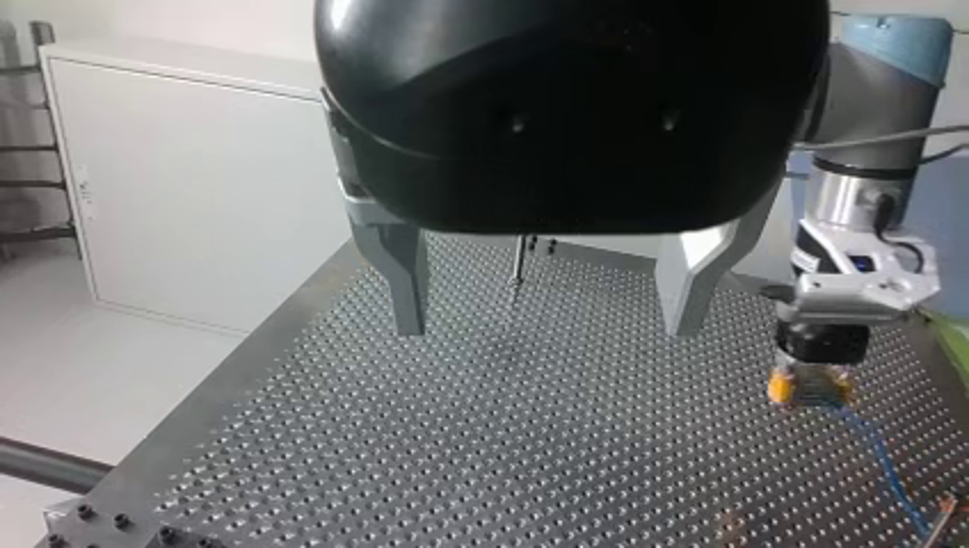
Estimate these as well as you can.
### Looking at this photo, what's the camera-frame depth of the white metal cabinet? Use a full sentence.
The range from the camera to the white metal cabinet is 69.0 in.

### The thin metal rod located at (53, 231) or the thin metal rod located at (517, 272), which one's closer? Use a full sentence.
Looking at the thin metal rod located at (517, 272) and the thin metal rod located at (53, 231), the camera sits closer to the thin metal rod located at (517, 272).

